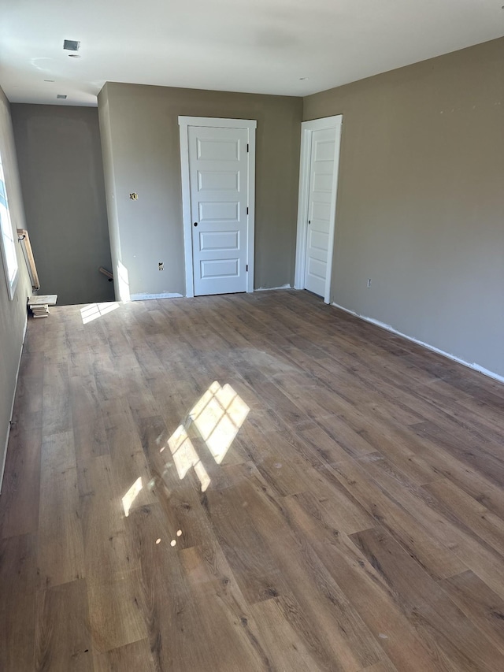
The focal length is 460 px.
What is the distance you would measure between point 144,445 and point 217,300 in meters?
3.63

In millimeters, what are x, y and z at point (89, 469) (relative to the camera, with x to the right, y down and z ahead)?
(-928, 764, 2611)

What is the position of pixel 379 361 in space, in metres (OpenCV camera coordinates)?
(1.19, 0.23, 4.27)

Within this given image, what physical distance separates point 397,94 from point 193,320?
321 centimetres

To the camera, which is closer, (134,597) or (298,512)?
(134,597)

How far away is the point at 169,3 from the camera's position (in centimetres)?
284

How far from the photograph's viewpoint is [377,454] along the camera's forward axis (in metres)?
2.78

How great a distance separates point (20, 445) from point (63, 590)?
1.26 metres

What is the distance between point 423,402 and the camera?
3.46 m

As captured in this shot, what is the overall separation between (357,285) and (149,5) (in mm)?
3633

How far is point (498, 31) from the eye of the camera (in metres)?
3.34

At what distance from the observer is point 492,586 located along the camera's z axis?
6.18 feet

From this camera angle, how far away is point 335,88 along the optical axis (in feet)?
18.1

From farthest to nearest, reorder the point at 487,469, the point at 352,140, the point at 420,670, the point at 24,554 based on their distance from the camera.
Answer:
the point at 352,140
the point at 487,469
the point at 24,554
the point at 420,670

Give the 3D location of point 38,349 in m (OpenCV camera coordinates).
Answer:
(-2.04, 0.13, 4.38)

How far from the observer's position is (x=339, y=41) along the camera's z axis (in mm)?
3594

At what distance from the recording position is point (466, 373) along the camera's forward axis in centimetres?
402

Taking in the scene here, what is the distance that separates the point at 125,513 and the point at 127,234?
4355 millimetres

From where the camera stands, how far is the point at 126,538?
2105 millimetres

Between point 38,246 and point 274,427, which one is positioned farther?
point 38,246

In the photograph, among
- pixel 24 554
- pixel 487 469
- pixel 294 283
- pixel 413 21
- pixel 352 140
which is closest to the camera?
pixel 24 554

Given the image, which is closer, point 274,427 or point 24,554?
point 24,554

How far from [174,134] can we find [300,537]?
17.0ft
